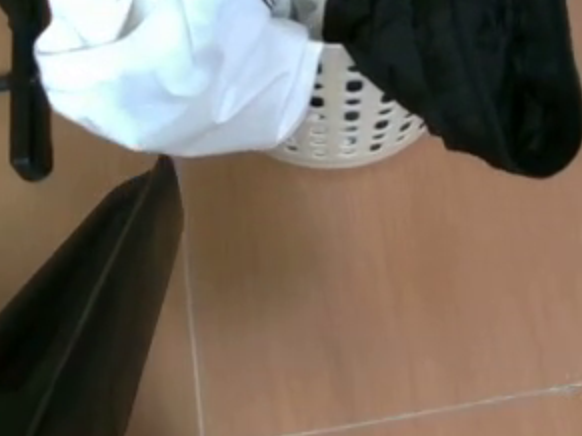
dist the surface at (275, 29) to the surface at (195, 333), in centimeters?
roughly 39.3 centimeters
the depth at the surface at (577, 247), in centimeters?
74.5 centimeters from the camera.
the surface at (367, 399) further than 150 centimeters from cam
no
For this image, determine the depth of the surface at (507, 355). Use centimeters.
About 70.8 centimeters from the camera.
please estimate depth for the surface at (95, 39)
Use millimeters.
Somewhere near 505 millimeters.
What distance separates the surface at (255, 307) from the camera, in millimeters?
Its depth is about 749 millimeters.
